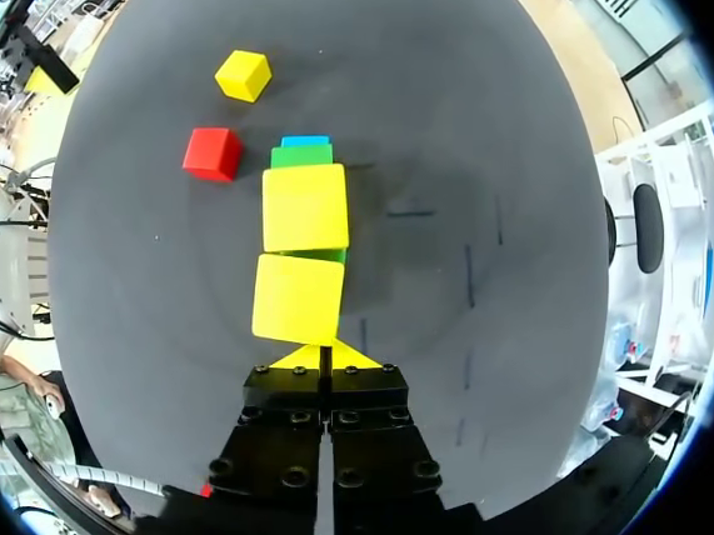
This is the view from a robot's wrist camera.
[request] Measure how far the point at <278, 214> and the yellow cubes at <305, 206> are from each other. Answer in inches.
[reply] Around 0.4in, point to point.
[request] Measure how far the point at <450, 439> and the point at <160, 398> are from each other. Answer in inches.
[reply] Around 10.3in, point to point.
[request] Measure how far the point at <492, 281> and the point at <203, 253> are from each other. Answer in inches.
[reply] Around 8.6in, point to point.
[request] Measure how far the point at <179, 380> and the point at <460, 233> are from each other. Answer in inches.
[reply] Around 10.0in, point to point.
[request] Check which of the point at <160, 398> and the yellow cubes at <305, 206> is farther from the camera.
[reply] The point at <160, 398> is further away.
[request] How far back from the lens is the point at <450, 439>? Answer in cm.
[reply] Estimated at 18.9cm.
